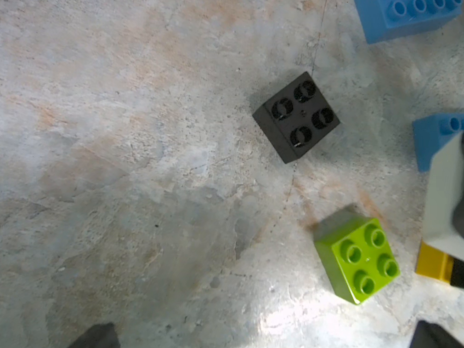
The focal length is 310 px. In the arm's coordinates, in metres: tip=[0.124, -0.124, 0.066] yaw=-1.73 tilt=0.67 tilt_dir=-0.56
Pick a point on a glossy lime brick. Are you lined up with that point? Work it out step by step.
Glossy lime brick: at (355, 254)
Going straight down, the gripper lands at: (226, 288)
Error right in the picture ≈ 0.062 m
Error up in the picture ≈ 0.015 m
Picture right, in the arm's axes = (cos(yaw), sin(yaw)) = (cos(-1.73), sin(-1.73)) = (-0.159, -0.987)
Picture up, in the arm's axes = (-sin(yaw), cos(yaw)) = (0.987, -0.159)
Move = error right × picture right + error up × picture up = 0.062 × (-0.159, -0.987) + 0.015 × (0.987, -0.159) = (0.005, -0.064) m
Target = tip + move = (0.124, -0.124) + (0.005, -0.064) = (0.129, -0.188) m
Distance to move = √(0.005² + (-0.064)²) = 0.064 m
Lined up (within 0.02 m)? 0.064 ≥ 0.02, so no
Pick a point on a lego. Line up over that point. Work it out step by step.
Lego: at (407, 3)
Going straight down, the gripper lands at: (226, 288)
Error right in the picture ≈ 0.107 m
Error up in the picture ≈ 0.154 m
Picture right, in the arm's axes = (cos(yaw), sin(yaw)) = (cos(-1.73), sin(-1.73)) = (-0.159, -0.987)
Picture up, in the arm's axes = (-sin(yaw), cos(yaw)) = (0.987, -0.159)
Move = error right × picture right + error up × picture up = 0.107 × (-0.159, -0.987) + 0.154 × (0.987, -0.159) = (0.135, -0.130) m
Target = tip + move = (0.124, -0.124) + (0.135, -0.130) = (0.259, -0.254) m
Distance to move = √(0.135² + (-0.130)²) = 0.187 m
Already lined up (within 0.02 m)? 0.187 ≥ 0.02, so no
